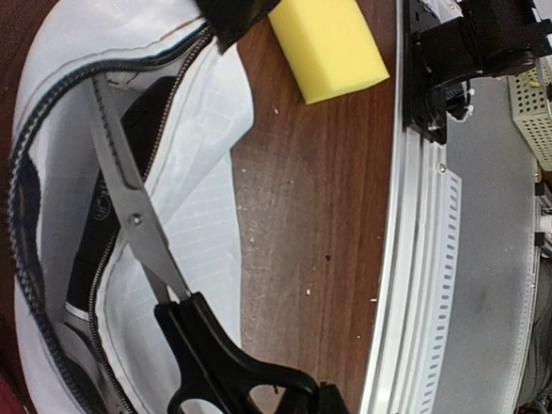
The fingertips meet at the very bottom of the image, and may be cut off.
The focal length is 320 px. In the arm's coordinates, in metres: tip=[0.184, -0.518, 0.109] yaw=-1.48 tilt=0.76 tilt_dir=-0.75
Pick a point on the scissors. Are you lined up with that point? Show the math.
Scissors: pixel (219, 375)
Spot straight below the gripper: (213, 332)
Error right in the image ~ -0.028 m
Error up in the image ~ 0.012 m (as if seen from straight overhead; perspective puts the point's pixel below the landing spot)
Image right, in the arm's axes = (cos(yaw), sin(yaw)) = (cos(-1.48), sin(-1.48)) = (0.091, -0.996)
Image up, in the arm's axes = (-sin(yaw), cos(yaw)) = (0.996, 0.091)
Move = error right * image right + error up * image up = -0.028 * (0.091, -0.996) + 0.012 * (0.996, 0.091) = (0.009, 0.029) m
New position = tip + move = (0.184, -0.518) + (0.009, 0.029) = (0.193, -0.489) m
Length of the move = sqrt(0.009**2 + 0.029**2) = 0.030 m
Lined up (within 0.02 m)? 0.030 >= 0.02, so no
